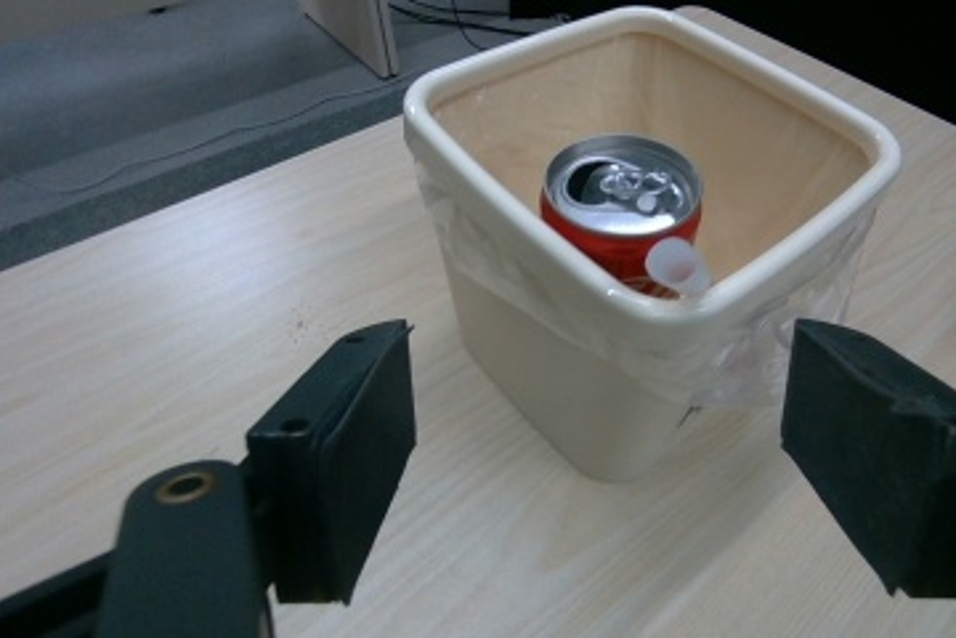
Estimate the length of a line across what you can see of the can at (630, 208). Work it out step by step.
Real size ≈ 5.7 cm
Edges: (547, 170), (694, 237)
Apparent size = √((694 - 547)² + (237 - 170)²) = 162 px
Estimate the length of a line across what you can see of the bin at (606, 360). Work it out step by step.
Real size ≈ 20.3 cm
Edges: (455, 300), (898, 152)
Apparent size = √((898 - 455)² + (300 - 152)²) = 467 px
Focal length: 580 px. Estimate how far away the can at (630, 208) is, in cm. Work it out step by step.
Distance from the camera = focal length · real size / apparent size = 580 · 5.7 / 162 = 20.4 cm
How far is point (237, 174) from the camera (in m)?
1.48
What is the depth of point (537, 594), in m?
0.26
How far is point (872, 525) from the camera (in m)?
0.08
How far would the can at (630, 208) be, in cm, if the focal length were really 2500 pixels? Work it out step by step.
Distance from the camera = focal length · real size / apparent size = 2500 · 5.7 / 162 = 88.0 cm
